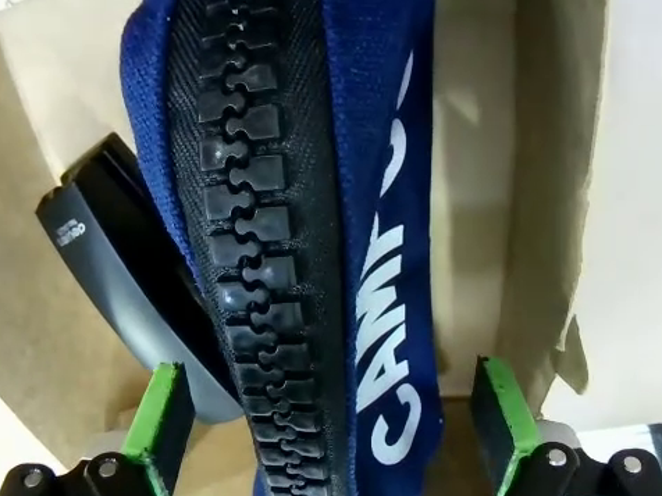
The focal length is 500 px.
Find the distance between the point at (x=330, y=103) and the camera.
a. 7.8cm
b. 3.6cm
a
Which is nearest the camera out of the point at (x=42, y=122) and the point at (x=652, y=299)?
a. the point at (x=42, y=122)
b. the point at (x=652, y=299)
a
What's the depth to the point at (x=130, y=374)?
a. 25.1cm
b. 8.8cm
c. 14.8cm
a
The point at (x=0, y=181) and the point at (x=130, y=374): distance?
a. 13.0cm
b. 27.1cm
a
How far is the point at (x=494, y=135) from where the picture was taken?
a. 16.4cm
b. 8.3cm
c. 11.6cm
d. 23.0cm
a
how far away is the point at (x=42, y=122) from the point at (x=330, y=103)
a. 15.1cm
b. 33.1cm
a
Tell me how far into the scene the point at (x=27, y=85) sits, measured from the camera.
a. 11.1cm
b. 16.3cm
b
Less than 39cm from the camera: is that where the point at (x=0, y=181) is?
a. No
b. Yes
b
